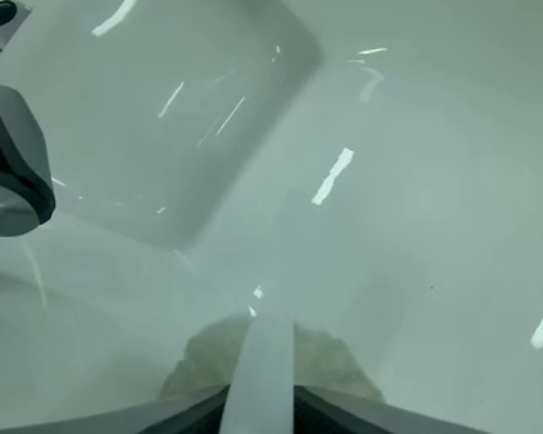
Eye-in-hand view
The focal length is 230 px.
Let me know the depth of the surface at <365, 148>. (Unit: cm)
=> 27.0 cm or so.
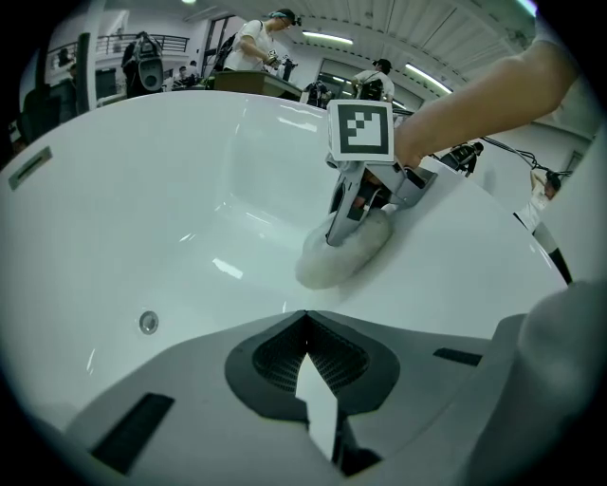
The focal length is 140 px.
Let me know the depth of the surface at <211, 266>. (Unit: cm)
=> 40.7 cm or so.
